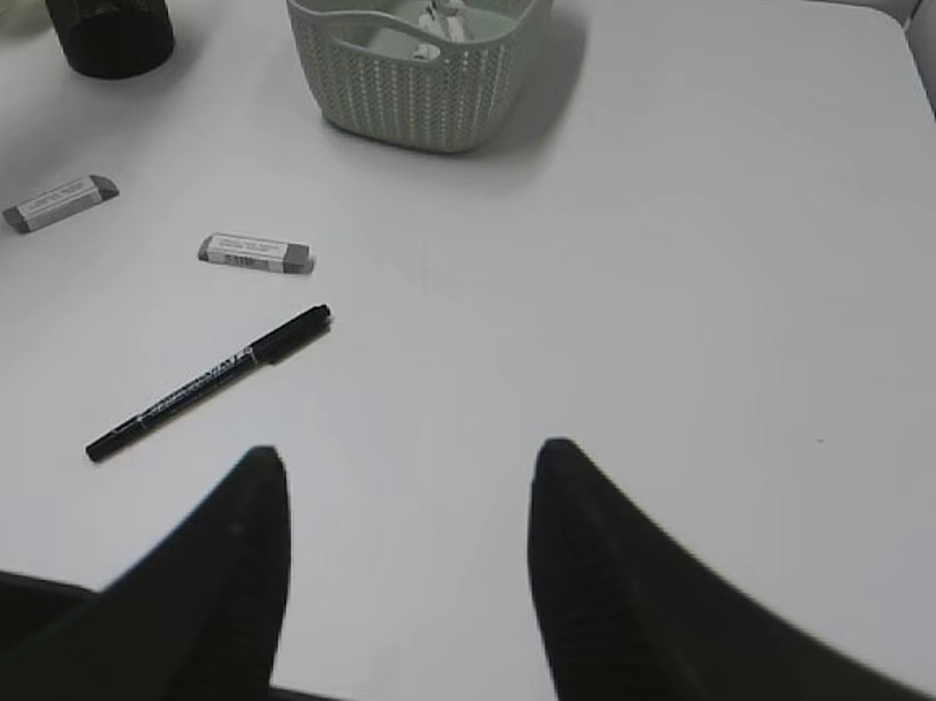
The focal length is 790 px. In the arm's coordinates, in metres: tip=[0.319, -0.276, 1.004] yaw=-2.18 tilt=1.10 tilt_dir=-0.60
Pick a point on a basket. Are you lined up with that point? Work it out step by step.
Basket: pixel (419, 76)
Spot straight below the gripper: below the image
Gap right in the image: about 0.007 m
Gap up in the image: about 0.348 m
Image right, in the arm's axes = (cos(yaw), sin(yaw)) = (cos(-2.18), sin(-2.18)) = (-0.572, -0.820)
Image up, in the arm's axes = (-sin(yaw), cos(yaw)) = (0.820, -0.572)
Move = gap right * image right + gap up * image up = 0.007 * (-0.572, -0.820) + 0.348 * (0.820, -0.572) = (0.281, -0.205) m
New position = tip + move = (0.319, -0.276) + (0.281, -0.205) = (0.600, -0.481) m
Distance to move = sqrt(0.281^2 + (-0.205)^2) = 0.348 m
Lined up (within 0.02 m)? 0.348 >= 0.02, so no
